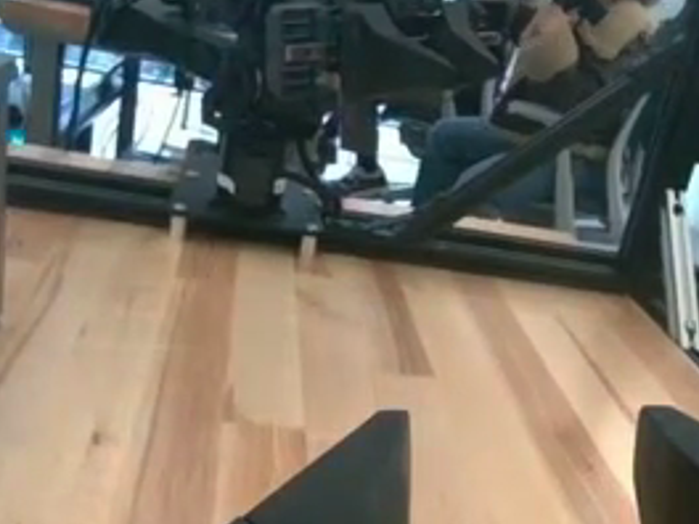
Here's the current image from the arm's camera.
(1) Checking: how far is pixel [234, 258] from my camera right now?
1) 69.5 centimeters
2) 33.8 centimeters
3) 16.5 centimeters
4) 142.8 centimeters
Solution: 1) 69.5 centimeters
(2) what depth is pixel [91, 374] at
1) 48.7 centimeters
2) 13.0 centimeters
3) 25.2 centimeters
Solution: 1) 48.7 centimeters
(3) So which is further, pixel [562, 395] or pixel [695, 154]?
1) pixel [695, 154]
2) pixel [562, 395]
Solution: 1) pixel [695, 154]
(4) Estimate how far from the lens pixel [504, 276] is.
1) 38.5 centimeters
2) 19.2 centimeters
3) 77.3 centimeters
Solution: 3) 77.3 centimeters
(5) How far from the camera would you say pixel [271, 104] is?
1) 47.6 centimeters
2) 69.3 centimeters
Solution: 2) 69.3 centimeters
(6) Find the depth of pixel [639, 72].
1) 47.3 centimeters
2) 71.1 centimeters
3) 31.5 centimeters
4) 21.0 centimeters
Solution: 2) 71.1 centimeters
